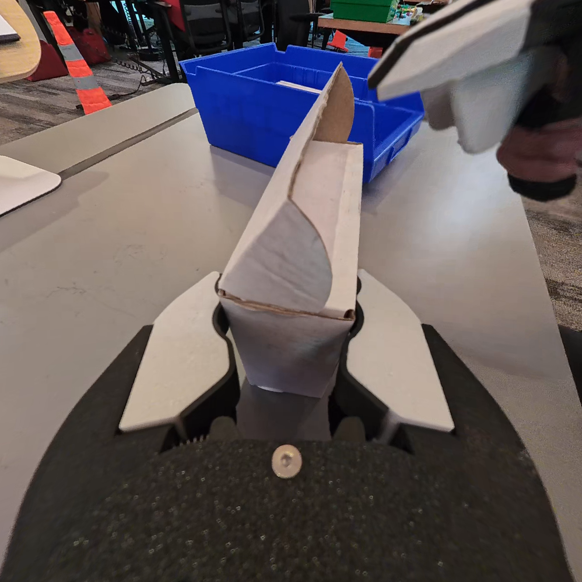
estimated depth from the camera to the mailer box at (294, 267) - 0.081 m
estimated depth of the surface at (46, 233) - 0.264 m
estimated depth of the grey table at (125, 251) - 0.251 m
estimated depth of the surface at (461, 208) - 0.312 m
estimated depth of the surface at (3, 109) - 2.266 m
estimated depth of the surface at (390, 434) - 0.063 m
